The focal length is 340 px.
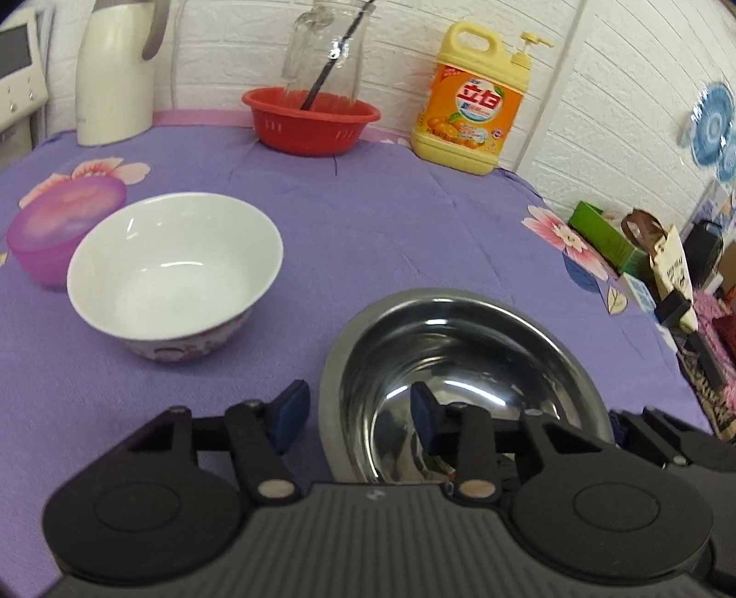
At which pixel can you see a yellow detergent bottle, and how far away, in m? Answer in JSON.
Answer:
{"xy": [474, 101], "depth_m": 0.416}

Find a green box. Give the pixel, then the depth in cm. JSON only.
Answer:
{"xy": [607, 237], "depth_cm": 63.0}

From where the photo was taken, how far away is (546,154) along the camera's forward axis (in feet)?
1.992

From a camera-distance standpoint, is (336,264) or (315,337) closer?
(315,337)

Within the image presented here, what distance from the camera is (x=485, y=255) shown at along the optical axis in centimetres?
31.5

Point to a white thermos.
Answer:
[117,69]

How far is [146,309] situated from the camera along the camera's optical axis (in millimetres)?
157

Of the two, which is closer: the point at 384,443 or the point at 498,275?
the point at 384,443

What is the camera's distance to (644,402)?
22.1 centimetres

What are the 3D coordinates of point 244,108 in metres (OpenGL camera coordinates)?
(-0.218, 0.319, -0.458)

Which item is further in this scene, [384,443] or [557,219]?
[557,219]

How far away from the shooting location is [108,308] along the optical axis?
0.440 feet

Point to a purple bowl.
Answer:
[60, 230]

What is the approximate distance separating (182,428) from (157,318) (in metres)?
0.106

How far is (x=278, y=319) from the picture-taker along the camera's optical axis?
0.194 m

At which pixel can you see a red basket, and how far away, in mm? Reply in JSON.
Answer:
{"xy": [313, 120], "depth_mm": 336}

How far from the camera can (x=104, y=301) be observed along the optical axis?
131 mm

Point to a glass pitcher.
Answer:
[329,51]

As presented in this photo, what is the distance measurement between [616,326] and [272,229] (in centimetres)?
32.8

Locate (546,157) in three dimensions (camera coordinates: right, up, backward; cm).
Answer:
(35.3, 31.2, -61.3)

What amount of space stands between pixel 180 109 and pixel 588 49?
2.481 ft

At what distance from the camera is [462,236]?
1.077 ft

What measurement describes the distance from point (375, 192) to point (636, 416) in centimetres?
31.1
